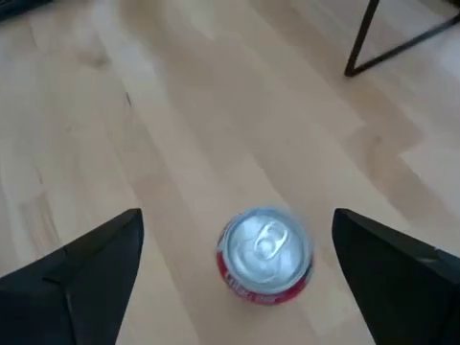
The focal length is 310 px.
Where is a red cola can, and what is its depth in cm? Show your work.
Location: (264, 258)
Endpoints: (217, 256), (312, 256)
Size in pixels = 312 - 217 = 95 px
Actual size ≈ 6.0 cm
Depth = focal length * actual size / size in pixels = 310 * 6.0 / 95 = 19.6 cm
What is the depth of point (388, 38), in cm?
43.3
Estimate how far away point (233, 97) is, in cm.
41.0
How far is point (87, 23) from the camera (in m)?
0.51
